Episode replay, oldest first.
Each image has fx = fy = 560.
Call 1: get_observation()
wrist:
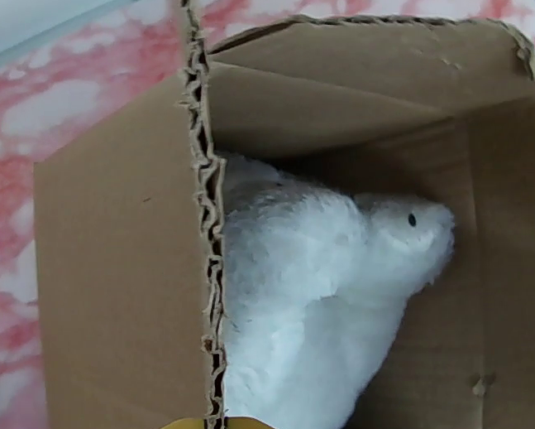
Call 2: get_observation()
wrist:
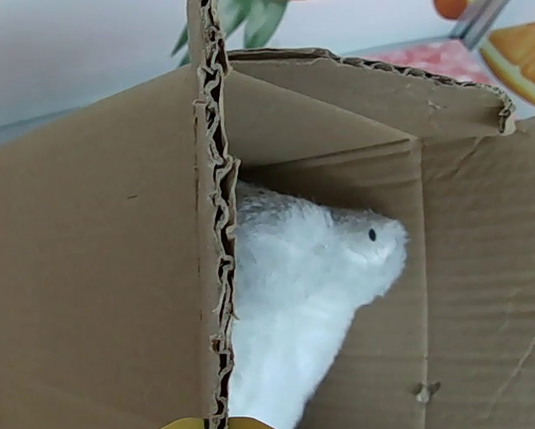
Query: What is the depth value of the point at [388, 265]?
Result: It's about 23.0 centimetres away.
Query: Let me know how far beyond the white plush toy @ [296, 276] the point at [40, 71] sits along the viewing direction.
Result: The gap is 23.2 centimetres.
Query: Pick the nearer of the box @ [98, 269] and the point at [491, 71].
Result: The box @ [98, 269] is closer to the camera.
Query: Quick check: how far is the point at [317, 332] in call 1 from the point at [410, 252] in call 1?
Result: Roughly 4.6 centimetres.
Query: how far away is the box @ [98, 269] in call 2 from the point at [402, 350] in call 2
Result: My estimate is 15.1 centimetres.
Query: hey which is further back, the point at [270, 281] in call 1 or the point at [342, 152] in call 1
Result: The point at [342, 152] in call 1 is the farther one.
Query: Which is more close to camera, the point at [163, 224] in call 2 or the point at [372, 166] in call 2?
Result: The point at [163, 224] in call 2 is the nearer one.
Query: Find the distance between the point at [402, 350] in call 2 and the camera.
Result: The camera is 24.2 centimetres from the point at [402, 350] in call 2.
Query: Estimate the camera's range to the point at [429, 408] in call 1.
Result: Somewhere near 23.1 centimetres.
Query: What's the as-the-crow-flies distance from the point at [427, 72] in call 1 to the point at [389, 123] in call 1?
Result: Looks like 4.7 centimetres.
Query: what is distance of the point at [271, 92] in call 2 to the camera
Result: I'd estimate 16.2 centimetres.
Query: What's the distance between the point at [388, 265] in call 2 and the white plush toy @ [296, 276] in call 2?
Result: That's roughly 6.4 centimetres.
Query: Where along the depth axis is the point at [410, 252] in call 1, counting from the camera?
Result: Close to 20.6 centimetres.
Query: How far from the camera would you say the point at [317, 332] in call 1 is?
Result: I'd say 19.5 centimetres.
